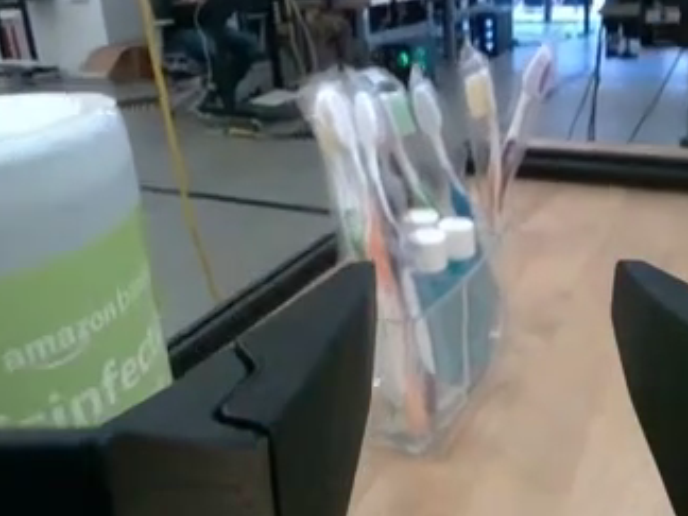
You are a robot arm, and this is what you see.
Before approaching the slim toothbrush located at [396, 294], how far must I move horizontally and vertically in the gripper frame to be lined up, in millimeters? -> left by 28, then down by 134
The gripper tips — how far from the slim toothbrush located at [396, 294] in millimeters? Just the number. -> 263
